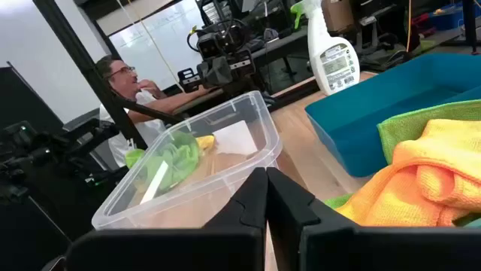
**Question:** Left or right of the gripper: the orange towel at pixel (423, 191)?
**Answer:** Right

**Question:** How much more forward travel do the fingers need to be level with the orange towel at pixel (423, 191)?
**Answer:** 77 mm

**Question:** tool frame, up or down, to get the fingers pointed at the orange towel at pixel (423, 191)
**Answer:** Down

